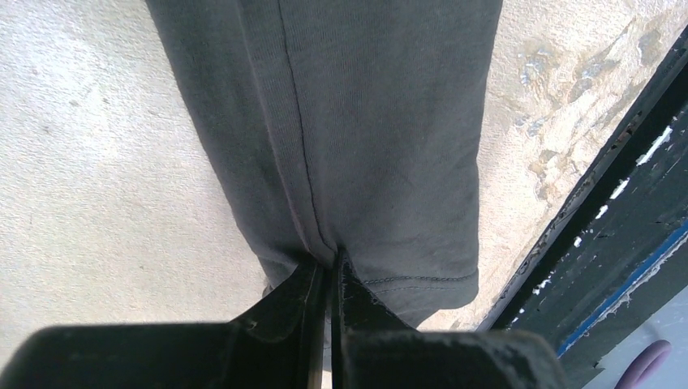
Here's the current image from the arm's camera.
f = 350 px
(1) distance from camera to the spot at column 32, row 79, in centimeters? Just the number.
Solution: 9.4
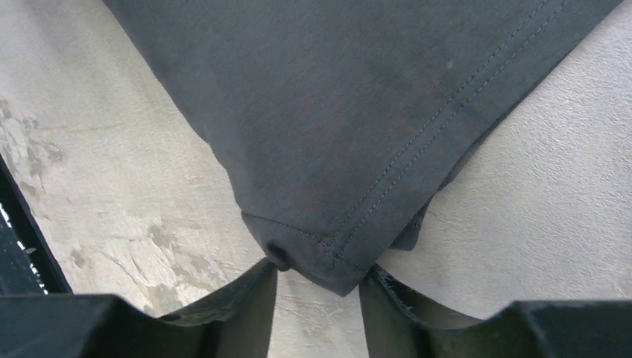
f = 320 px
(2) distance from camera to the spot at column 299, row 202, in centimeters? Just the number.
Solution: 13.3
